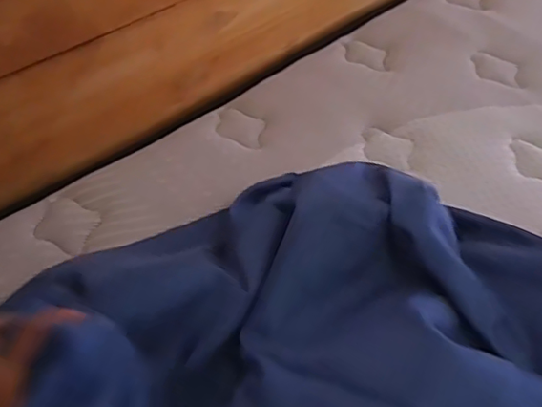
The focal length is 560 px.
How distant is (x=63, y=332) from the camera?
0.42 m

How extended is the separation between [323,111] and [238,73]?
145 mm

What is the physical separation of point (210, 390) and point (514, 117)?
1.975ft

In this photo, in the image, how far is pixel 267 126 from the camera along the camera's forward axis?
79.4 cm

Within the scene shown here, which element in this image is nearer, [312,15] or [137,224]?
[137,224]

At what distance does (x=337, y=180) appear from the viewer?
61.7 cm

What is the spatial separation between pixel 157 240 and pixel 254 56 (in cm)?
36.2

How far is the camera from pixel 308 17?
2.892ft

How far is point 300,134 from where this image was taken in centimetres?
79.0

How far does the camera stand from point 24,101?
1.957ft

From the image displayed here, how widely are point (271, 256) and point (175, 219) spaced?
0.15 m

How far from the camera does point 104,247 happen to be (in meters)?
0.63

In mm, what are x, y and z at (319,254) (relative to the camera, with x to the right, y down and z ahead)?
(45, 49, 572)

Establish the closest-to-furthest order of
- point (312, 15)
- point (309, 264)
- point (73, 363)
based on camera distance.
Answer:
point (73, 363) → point (309, 264) → point (312, 15)

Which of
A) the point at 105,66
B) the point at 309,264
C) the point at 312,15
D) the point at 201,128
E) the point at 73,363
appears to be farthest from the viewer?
the point at 312,15

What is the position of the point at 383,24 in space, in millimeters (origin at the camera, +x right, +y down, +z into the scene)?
(187, -310, 964)

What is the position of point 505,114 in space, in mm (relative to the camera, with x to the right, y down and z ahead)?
(336, -134, 854)

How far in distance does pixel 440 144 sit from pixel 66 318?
57.0cm

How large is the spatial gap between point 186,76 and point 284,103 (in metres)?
0.15

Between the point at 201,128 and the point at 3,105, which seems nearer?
the point at 3,105

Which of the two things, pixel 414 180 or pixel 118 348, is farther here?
pixel 414 180

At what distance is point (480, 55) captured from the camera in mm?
929

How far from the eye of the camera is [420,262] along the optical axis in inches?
21.90
